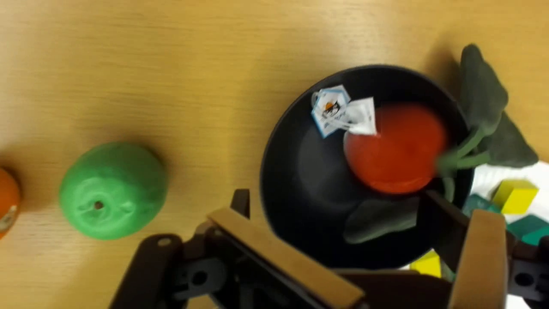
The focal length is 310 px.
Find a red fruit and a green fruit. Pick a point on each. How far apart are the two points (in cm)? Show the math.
Red fruit: at (391, 157), depth ≈ 24.3 cm
Green fruit: at (113, 191), depth ≈ 22.9 cm
Difference across the image ≈ 20.9 cm
Depth difference = 24.3 − 22.9 = 1.4 cm
Straight-line distance = √(difference across the image² + depth difference²) = √(20.9² + 1.4²) = 20.9 cm
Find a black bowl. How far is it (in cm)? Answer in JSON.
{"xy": [313, 192], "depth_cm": 31.0}
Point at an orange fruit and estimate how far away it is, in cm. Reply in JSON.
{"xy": [10, 193], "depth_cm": 27.3}
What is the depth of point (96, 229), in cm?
23.6
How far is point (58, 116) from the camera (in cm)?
27.9
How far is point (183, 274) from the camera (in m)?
0.10
